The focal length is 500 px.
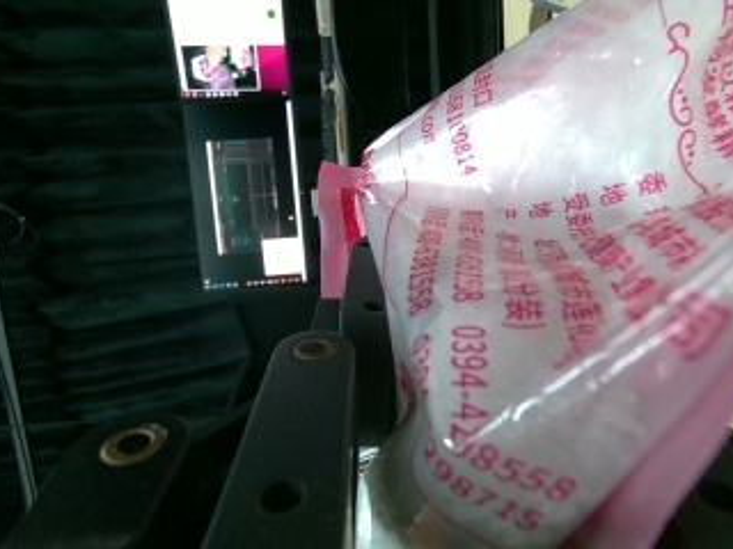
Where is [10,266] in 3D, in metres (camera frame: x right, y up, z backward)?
(-1.616, 0.036, -2.366)

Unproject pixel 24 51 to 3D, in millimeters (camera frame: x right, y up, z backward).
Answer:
(-1468, 961, -2234)

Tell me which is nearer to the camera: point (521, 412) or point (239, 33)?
point (521, 412)

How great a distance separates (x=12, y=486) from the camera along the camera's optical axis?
2552mm

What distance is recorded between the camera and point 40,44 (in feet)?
7.318

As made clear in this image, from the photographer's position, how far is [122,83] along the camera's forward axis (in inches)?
88.77

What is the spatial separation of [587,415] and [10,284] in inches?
112.10

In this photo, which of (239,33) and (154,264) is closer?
(239,33)

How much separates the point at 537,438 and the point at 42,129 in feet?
8.947

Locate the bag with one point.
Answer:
[603, 298]

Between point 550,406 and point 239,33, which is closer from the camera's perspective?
point 550,406

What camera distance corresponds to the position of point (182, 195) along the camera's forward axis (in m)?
2.336

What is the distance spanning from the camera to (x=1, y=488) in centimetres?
255.2

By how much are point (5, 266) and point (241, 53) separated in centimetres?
146.9

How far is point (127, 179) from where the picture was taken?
7.599 ft

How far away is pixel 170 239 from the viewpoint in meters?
2.371

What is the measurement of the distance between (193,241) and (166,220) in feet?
0.526

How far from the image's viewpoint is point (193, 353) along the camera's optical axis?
8.099 feet
